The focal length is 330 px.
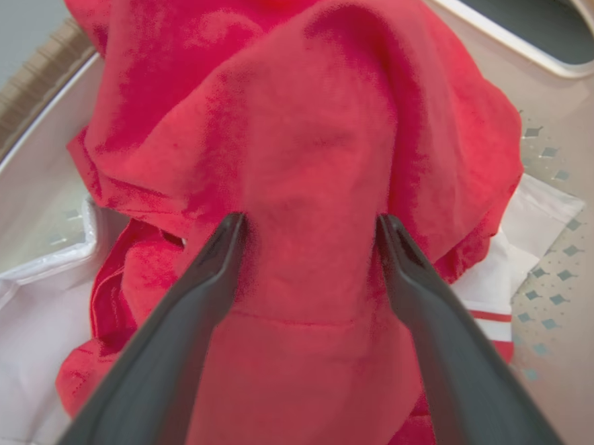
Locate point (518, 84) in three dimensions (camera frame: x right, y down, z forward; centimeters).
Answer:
(10.1, -6.3, 14.2)

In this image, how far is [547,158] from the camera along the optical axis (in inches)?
6.08

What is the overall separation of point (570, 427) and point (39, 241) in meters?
0.220

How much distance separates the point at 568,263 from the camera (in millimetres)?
150

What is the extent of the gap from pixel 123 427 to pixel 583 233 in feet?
0.620

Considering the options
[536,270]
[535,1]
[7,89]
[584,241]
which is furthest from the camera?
[535,1]

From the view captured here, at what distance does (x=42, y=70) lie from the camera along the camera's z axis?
105mm

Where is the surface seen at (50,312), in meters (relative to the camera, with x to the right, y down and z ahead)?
(-0.112, 0.041, 0.147)

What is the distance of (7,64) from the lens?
245 mm

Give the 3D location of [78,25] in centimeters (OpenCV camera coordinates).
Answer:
(-7.3, -6.6, 10.4)

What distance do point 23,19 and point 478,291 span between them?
1.272 ft

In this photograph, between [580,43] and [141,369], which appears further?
[580,43]

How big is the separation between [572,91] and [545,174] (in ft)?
0.147

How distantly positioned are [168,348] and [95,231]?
10.6cm

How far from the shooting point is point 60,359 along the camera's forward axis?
15.2cm

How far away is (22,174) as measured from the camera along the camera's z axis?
0.117 metres

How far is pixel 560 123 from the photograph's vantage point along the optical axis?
0.140m

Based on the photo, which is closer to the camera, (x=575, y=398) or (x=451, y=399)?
(x=451, y=399)

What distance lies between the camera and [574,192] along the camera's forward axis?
0.151m

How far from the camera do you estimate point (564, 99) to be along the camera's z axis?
13.3 centimetres

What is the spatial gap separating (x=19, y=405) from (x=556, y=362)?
0.229m

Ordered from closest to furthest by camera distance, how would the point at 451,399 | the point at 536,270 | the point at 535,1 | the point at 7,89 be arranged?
the point at 451,399
the point at 7,89
the point at 536,270
the point at 535,1

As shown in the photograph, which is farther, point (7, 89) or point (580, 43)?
point (580, 43)
